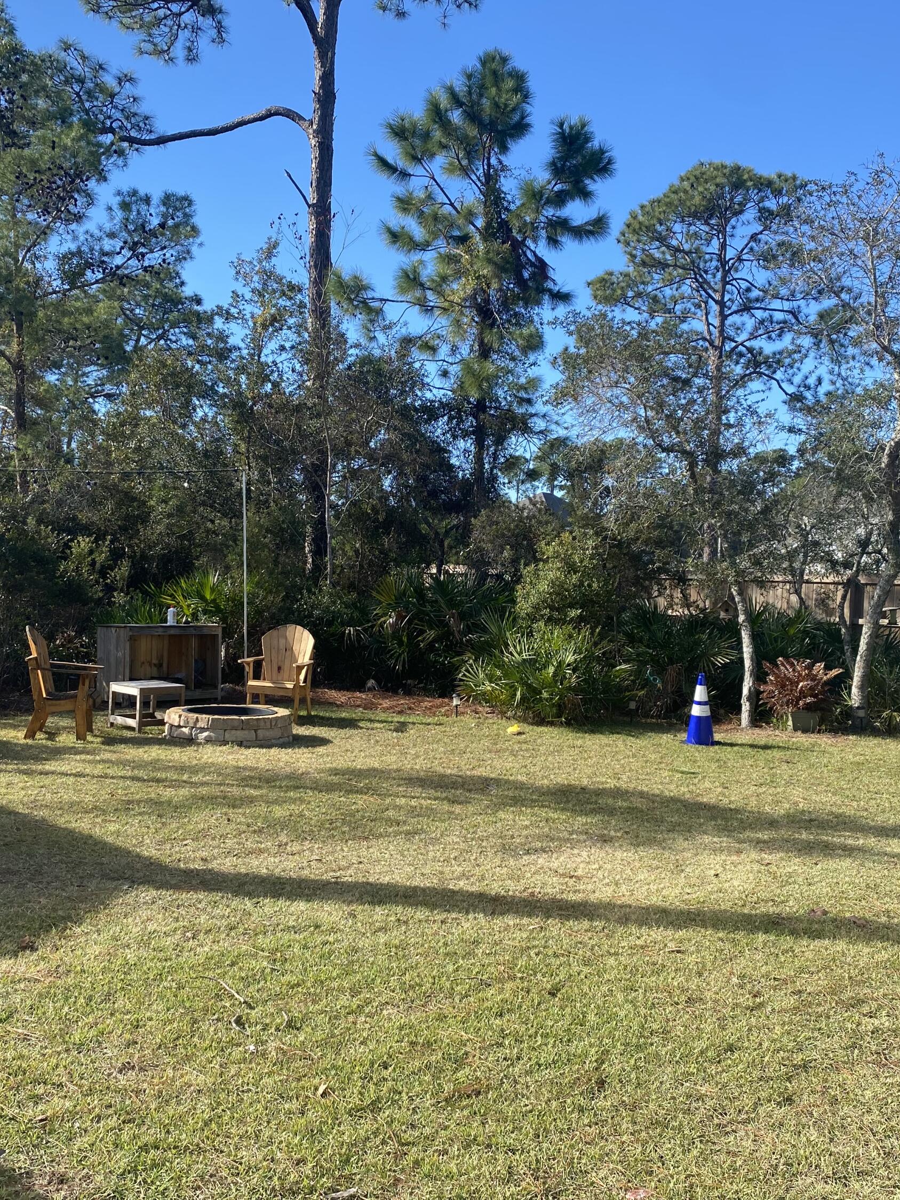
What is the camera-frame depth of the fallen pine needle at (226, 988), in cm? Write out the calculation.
Opposite edges: (210, 976), (250, 1006)
True size parallel to the image plane ≈ 16.8 cm
Size in the image = √((250 - 210)² + (1006 - 976)²) = 50 px
Focal length ≈ 1200 px
Depth = focal length × true size / size in the image = 1200 × 16.8 / 50 = 403.2 cm
